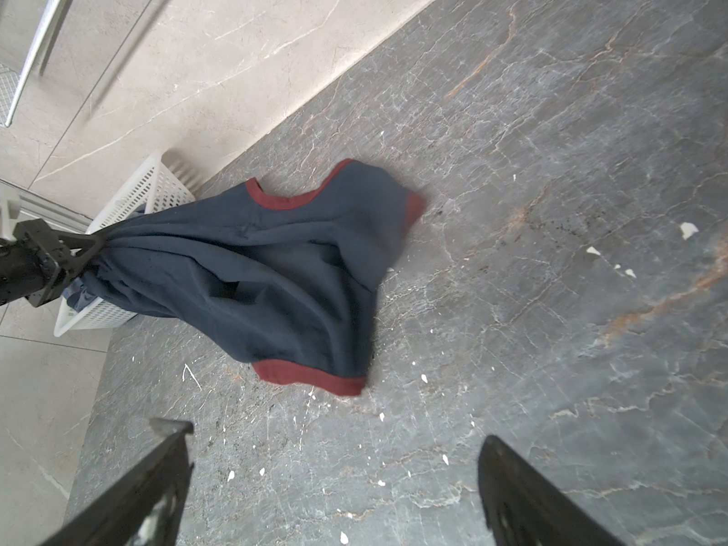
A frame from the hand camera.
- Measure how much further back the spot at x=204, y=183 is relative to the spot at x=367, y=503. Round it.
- 0.38m
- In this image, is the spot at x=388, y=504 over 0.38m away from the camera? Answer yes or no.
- no
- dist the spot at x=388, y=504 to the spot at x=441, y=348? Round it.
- 0.12m
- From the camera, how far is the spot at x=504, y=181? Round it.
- 0.29m
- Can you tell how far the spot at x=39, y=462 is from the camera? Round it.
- 0.54m
